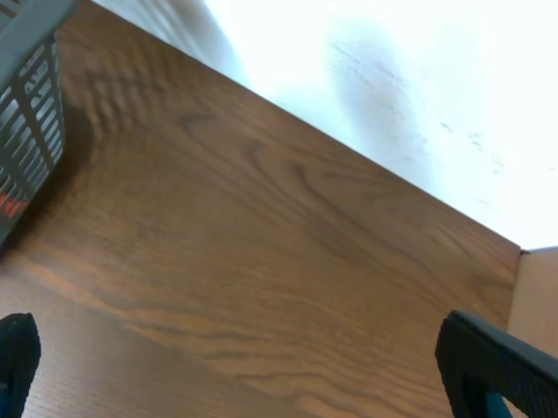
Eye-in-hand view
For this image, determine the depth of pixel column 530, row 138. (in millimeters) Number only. 440
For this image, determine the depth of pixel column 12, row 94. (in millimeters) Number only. 213
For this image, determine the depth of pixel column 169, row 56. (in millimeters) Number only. 507
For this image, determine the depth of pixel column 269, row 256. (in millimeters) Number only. 488
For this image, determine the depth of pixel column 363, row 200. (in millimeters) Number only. 558
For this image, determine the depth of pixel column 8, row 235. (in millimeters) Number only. 387
